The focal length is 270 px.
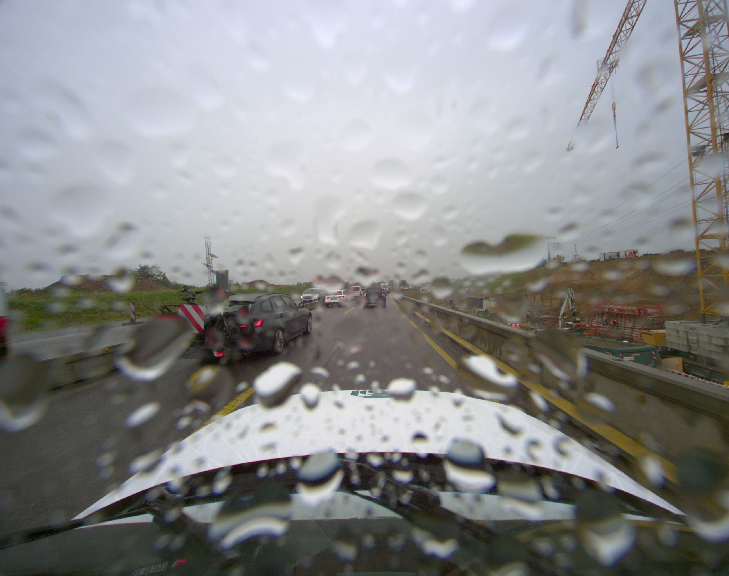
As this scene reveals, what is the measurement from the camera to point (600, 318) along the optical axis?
43.7 meters

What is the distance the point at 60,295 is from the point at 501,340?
27.8 ft

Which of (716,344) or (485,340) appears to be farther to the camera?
(716,344)

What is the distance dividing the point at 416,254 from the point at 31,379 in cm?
1300

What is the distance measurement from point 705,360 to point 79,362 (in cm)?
3183

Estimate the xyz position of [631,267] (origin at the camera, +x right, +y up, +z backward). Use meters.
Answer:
(63.66, 4.66, -66.27)

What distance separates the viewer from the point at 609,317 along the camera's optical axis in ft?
135

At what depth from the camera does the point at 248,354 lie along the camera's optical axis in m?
5.15

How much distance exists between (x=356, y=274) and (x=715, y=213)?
77.7ft

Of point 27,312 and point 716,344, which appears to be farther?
point 716,344

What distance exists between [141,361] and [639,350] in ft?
77.7

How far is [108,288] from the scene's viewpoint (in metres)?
4.13

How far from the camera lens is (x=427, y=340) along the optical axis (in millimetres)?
7541

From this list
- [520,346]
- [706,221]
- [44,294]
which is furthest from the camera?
[706,221]

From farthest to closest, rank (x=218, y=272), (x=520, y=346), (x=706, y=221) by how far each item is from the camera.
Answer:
(x=706, y=221) → (x=218, y=272) → (x=520, y=346)

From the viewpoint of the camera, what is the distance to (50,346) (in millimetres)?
5086

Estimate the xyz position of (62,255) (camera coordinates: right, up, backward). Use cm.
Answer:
(-631, 62, -560)

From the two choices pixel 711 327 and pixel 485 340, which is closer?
pixel 485 340

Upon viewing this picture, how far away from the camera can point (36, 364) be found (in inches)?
166

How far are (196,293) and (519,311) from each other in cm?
8336

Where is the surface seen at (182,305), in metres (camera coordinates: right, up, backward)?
(-3.15, -0.32, -4.61)

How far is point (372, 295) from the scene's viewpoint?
66.9 feet

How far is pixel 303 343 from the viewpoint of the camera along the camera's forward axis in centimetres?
750
